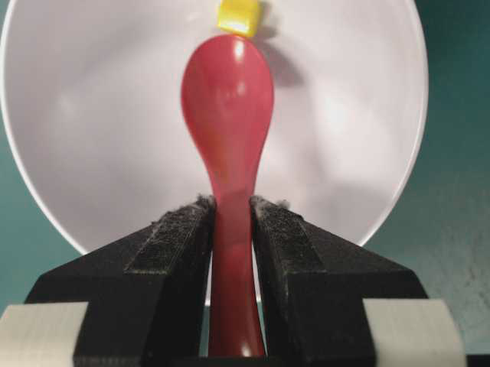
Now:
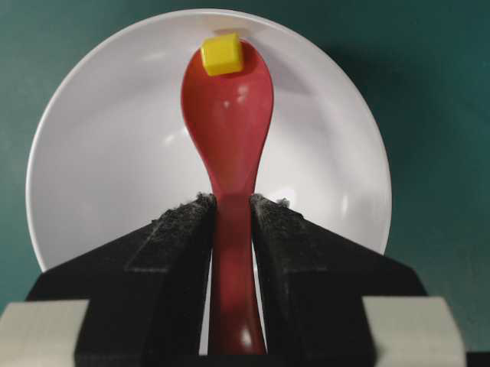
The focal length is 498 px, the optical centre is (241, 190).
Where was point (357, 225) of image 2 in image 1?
[393, 128]
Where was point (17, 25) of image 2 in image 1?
out of view
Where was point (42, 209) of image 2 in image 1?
[26, 115]
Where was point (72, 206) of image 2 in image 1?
[62, 111]
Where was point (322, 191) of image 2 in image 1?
[351, 89]
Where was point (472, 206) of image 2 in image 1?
out of view
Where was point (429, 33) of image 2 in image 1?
out of view
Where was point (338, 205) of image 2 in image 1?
[370, 105]
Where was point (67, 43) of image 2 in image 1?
out of view
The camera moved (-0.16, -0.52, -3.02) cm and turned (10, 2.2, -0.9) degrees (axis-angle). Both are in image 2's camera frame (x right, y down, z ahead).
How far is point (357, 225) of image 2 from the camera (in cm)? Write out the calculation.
Match in image 1: (393, 128)
Lens distortion: small
With the camera's turn undone = (393, 128) rotated by (-10, -2.2, 0.9) degrees = (372, 218)
Disparity in x = 372 - 357 = 15 px
Pixels from centre = 372 - 241 = 131 px
Depth = (focal length * move right - pixels from centre * move ahead) / disparity = (498 * (-0.16) - 131 * (-3.02)) / 15 = (-79.68 - (-395.62)) / 15 = 315.94 / 15 = 21.1 cm
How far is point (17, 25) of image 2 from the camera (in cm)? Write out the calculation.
Match in image 1: out of view, so can't triangulate
Depth ≈ 28.4 cm
